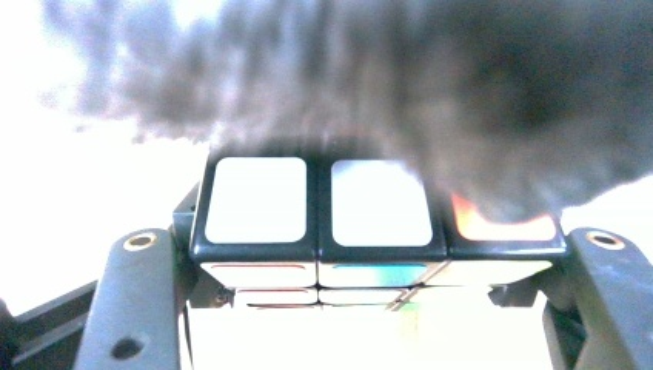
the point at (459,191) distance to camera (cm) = 7.0
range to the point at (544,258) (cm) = 6.7
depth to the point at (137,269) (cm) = 6.3
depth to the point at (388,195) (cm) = 6.9
